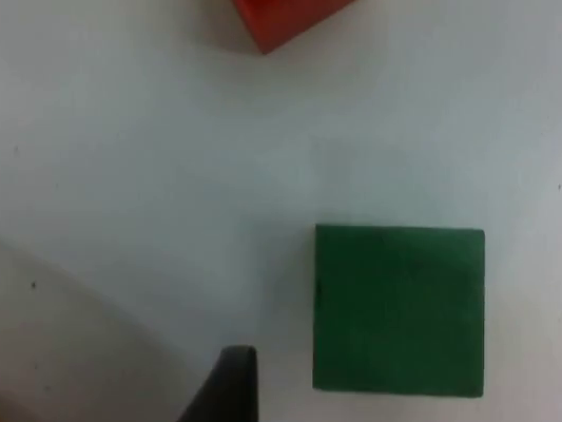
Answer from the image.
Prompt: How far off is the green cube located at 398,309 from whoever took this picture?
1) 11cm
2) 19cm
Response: 2

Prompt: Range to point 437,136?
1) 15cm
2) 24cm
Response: 2

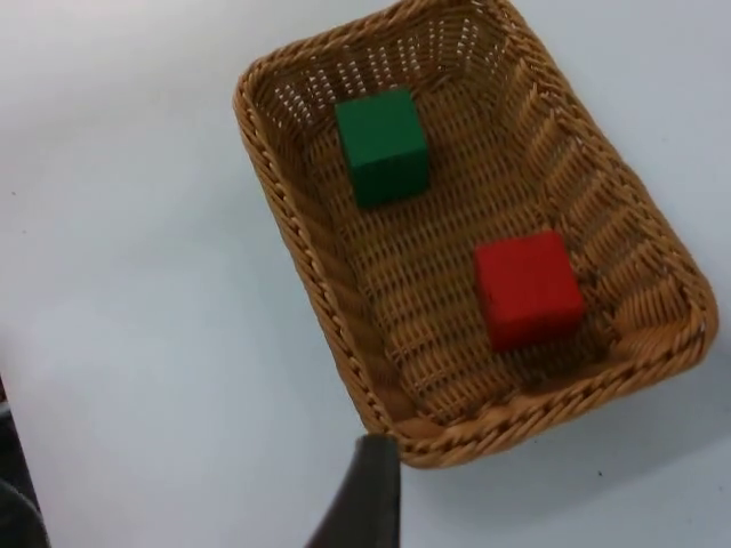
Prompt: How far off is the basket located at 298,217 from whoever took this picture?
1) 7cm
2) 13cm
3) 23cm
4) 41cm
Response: 4

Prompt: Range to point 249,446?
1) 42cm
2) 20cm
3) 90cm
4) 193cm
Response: 1

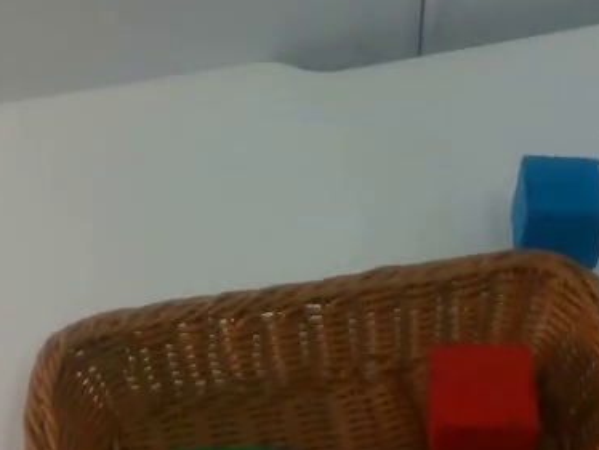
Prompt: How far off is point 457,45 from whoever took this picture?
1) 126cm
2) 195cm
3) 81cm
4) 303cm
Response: 3

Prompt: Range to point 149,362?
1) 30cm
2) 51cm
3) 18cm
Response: 2

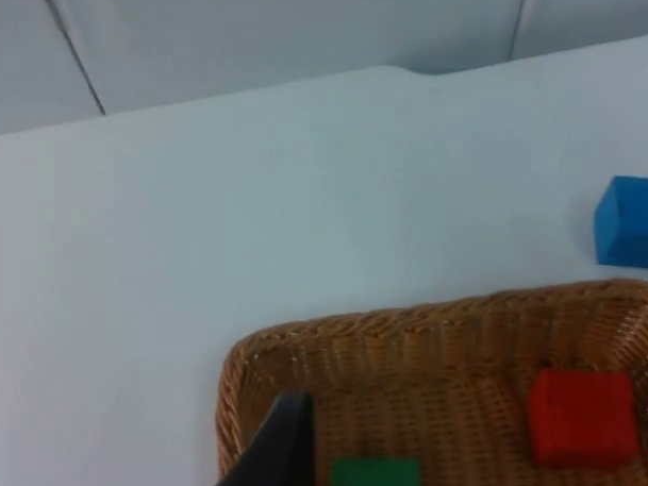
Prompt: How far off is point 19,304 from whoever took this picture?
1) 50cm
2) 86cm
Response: 1

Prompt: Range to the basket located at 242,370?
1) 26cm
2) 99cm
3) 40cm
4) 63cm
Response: 3

